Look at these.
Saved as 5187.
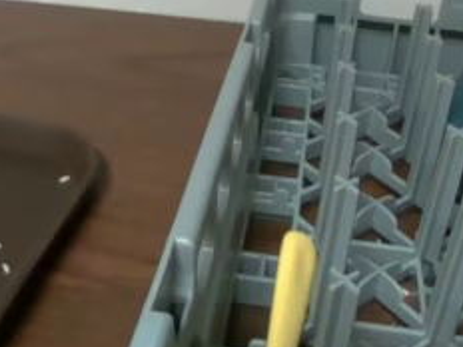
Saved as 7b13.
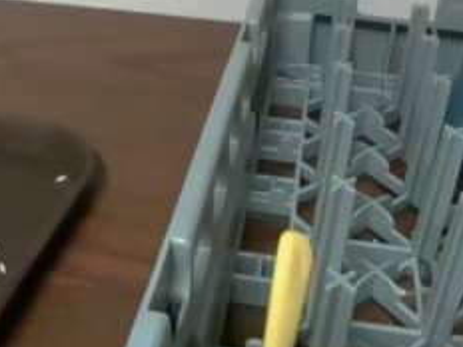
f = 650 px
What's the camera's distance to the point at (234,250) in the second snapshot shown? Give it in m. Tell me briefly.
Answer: Approximately 0.333 meters.
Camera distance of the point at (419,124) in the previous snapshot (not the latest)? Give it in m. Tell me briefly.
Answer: Looks like 0.396 meters.
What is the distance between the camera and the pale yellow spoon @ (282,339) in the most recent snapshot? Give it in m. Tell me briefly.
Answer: Its depth is about 0.274 meters.
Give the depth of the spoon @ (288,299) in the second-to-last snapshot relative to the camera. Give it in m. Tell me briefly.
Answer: 0.289 meters or so.
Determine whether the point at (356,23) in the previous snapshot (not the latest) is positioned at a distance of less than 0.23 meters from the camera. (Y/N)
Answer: N
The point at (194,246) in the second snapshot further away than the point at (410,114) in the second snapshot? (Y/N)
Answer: N
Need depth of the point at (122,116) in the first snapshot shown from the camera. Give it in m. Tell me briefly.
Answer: Close to 0.460 meters.
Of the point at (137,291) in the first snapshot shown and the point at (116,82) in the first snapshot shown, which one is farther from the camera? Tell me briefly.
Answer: The farther one is the point at (116,82) in the first snapshot shown.
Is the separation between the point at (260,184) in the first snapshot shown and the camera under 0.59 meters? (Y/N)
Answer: Y
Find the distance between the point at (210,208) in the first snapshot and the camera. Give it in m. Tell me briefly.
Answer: That's 0.239 meters.
